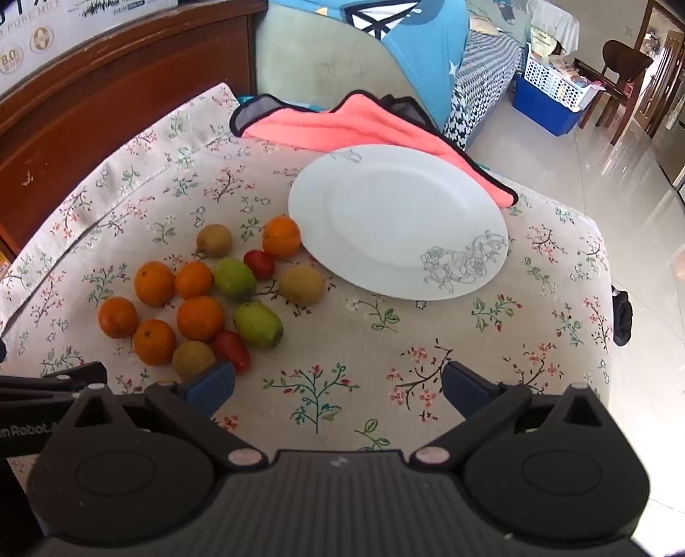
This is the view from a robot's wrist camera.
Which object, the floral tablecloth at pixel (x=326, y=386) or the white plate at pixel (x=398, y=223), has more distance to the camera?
The farther one is the white plate.
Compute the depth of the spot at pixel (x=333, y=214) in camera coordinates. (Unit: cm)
I'd estimate 28 cm.
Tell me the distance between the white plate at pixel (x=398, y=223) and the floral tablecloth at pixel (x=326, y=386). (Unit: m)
Just about 0.16 m.
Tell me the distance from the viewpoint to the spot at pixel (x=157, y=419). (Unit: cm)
About 7 cm from the camera.
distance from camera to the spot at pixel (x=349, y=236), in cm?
Roughly 26 cm.
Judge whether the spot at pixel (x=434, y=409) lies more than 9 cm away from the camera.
yes
